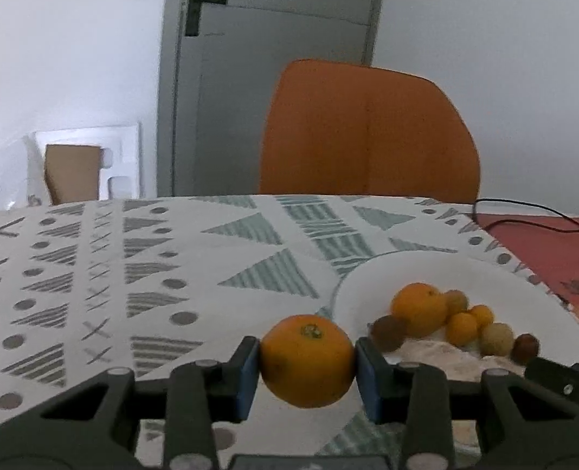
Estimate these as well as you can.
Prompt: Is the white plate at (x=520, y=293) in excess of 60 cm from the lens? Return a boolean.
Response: False

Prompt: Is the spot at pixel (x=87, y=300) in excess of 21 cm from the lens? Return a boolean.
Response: True

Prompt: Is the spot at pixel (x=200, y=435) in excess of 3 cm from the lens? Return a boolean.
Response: True

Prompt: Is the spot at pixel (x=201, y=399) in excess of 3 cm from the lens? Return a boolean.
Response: True

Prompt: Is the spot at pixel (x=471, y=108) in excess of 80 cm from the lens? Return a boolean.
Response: True

